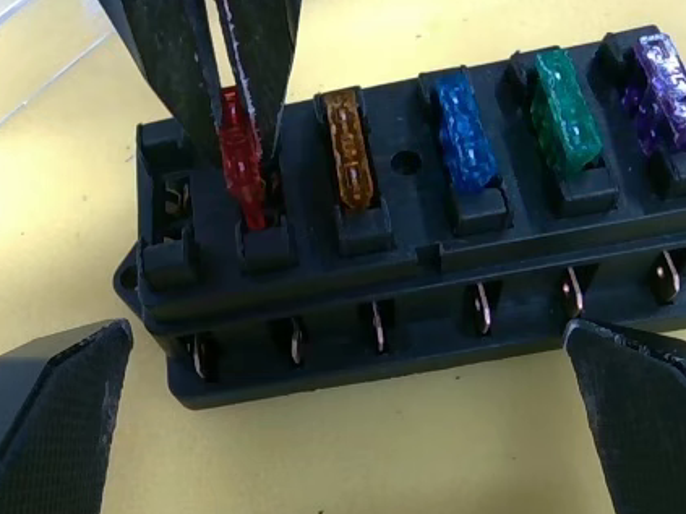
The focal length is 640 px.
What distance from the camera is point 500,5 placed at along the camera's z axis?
0.551ft

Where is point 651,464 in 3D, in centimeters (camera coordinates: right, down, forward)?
(3.8, 2.6, 8.1)

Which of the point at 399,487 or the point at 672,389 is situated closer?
the point at 672,389

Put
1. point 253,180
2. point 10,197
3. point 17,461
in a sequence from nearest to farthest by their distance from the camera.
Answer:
point 17,461
point 253,180
point 10,197

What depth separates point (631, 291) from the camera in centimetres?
11.9

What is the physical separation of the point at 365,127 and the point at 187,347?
50 mm

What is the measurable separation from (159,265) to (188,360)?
0.023m

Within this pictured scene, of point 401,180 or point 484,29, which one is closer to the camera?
point 401,180

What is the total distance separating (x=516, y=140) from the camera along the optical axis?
11.5 centimetres

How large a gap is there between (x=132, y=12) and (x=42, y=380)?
0.044 m

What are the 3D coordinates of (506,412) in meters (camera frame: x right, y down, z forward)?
(0.029, 0.028, 0.116)

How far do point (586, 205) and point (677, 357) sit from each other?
0.034 meters

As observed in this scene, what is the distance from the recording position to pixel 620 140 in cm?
11.4

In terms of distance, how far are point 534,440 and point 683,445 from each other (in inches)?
1.58

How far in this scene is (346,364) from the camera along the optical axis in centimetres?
11.4

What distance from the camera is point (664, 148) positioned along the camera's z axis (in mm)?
108

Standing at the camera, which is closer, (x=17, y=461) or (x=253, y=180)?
(x=17, y=461)

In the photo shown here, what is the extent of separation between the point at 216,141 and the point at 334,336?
4.0 centimetres

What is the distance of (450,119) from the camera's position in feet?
0.365

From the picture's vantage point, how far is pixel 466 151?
106 millimetres

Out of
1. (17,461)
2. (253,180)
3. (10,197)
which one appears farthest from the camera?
(10,197)

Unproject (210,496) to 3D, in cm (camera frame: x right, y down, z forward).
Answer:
(-2.4, 4.3, 11.2)

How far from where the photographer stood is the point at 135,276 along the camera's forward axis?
12.5cm
